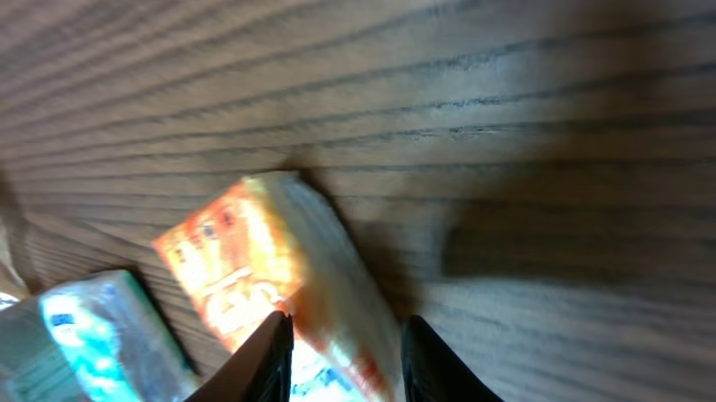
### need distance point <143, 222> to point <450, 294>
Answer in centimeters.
13.4 cm

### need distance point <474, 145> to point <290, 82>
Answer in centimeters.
5.3 cm

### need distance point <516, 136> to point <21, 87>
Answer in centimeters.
20.5 cm

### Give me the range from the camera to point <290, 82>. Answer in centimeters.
10.2 cm

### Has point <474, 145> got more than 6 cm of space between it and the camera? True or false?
true

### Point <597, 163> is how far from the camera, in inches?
3.1 in

